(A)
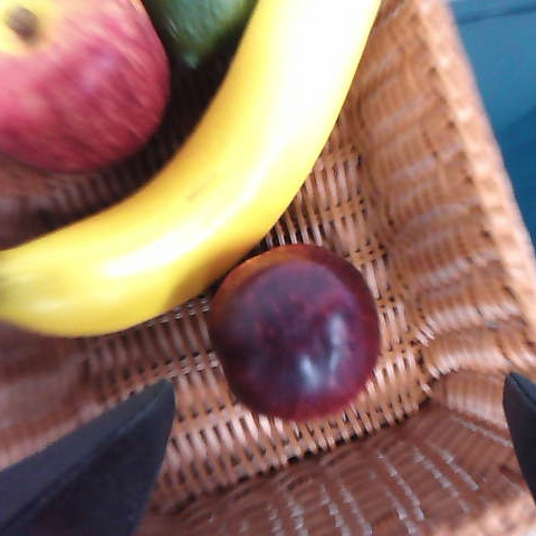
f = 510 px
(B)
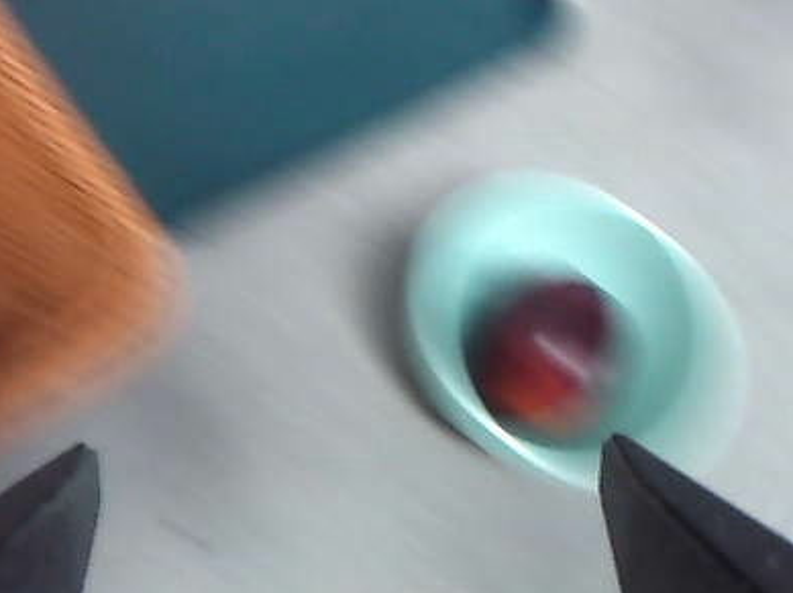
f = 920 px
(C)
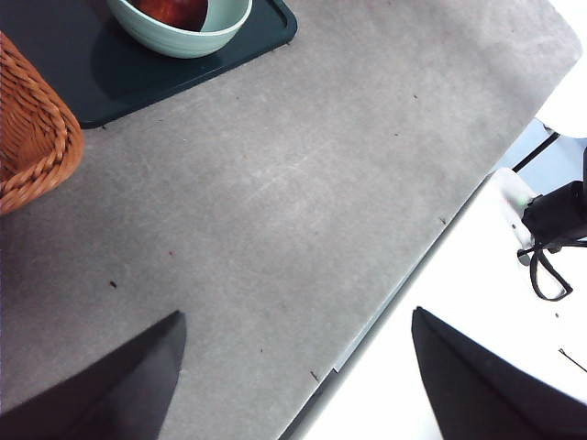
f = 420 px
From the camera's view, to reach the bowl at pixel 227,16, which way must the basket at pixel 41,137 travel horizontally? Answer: right
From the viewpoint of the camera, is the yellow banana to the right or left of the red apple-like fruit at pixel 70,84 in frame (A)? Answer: right
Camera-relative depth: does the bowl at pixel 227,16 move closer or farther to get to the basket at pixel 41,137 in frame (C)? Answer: closer
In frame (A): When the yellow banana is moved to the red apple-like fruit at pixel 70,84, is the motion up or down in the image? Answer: up
